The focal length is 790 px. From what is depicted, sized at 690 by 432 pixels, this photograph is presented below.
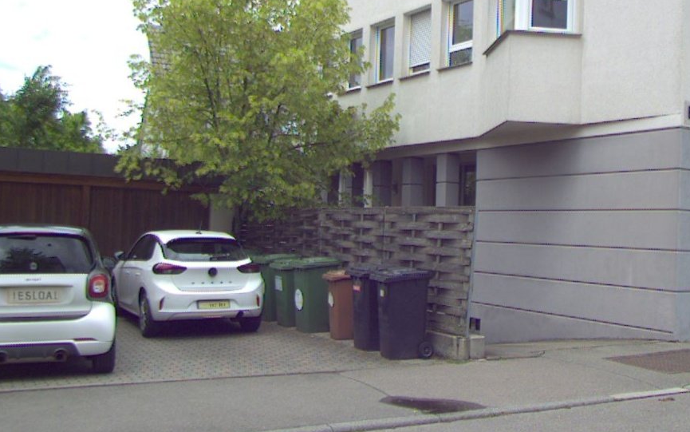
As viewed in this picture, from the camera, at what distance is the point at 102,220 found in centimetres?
1555

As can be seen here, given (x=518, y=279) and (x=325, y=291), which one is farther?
(x=518, y=279)

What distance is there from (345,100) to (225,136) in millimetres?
4931

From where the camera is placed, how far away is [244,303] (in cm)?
1132

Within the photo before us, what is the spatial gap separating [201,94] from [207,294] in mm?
5039

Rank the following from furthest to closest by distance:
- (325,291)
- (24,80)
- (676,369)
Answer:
(24,80)
(325,291)
(676,369)

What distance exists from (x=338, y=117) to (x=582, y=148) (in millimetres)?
4962

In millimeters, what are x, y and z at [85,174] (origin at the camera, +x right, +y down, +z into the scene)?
(-4919, -769, 15266)

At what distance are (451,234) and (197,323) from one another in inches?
171

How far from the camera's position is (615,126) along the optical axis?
1167 cm

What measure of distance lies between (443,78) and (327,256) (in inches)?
202

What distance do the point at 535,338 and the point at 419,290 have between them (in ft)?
6.71

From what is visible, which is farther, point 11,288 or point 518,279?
point 518,279

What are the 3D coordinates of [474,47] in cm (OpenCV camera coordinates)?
(241, -300, 1443)

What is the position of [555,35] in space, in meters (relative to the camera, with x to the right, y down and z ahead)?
(3.35, -2.75, 12.27)

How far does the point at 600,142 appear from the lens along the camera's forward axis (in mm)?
11898

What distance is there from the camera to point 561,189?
1267 cm

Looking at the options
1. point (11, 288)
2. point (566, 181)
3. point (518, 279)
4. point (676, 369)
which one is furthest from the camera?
point (518, 279)

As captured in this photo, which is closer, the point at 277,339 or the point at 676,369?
the point at 676,369

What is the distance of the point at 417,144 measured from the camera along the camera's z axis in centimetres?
1627

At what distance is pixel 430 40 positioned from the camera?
15492 mm

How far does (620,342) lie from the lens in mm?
10108

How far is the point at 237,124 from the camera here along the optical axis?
14.0 metres
